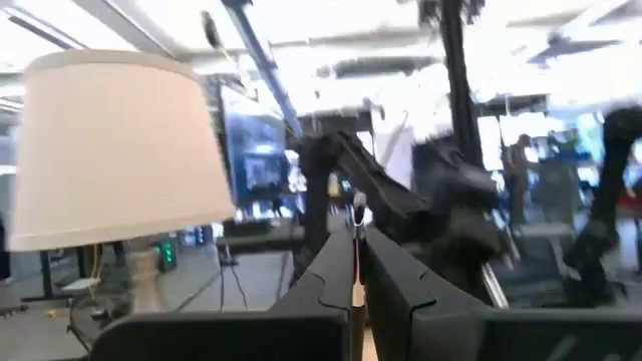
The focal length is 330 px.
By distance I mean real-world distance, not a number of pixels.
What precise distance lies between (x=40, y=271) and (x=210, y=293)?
2.717 metres

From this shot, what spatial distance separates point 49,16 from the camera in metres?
3.265

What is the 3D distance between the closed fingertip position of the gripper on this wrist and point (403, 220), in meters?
0.325

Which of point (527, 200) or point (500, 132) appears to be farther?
point (500, 132)

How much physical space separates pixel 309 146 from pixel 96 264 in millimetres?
5065

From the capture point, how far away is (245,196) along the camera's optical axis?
3.963 feet

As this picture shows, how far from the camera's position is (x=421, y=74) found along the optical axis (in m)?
4.766

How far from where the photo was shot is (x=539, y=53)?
387.1 cm

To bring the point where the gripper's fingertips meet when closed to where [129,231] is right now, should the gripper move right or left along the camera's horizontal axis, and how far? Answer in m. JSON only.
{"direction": "left", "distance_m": 0.206}

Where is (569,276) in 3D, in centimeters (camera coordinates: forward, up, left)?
(73.7, -21.2, -56.3)

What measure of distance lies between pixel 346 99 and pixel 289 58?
125.6 centimetres

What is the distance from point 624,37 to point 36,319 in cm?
714.7

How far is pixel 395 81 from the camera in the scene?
4865 millimetres

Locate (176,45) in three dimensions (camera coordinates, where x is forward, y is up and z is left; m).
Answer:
(4.072, 1.746, 1.863)

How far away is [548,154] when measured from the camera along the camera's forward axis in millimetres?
3813

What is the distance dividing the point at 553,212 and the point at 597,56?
9.847ft

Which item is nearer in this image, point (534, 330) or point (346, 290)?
point (534, 330)

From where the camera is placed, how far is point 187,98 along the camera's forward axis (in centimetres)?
40.7

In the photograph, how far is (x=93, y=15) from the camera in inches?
131.06

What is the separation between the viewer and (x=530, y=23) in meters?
3.679

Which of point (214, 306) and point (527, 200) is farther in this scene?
point (214, 306)

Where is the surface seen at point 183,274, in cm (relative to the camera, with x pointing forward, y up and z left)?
(469.4, -131.2, 203.9)

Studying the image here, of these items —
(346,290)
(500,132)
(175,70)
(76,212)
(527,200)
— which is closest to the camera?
(346,290)

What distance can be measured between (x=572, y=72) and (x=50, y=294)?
690.8 cm

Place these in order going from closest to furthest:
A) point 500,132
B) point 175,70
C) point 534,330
point 534,330, point 175,70, point 500,132

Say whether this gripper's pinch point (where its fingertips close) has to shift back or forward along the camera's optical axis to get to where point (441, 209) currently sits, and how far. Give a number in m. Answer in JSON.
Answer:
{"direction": "forward", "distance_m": 0.273}

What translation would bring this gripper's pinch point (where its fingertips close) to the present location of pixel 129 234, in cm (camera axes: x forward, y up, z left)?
(21.6, -3.2, 20.5)
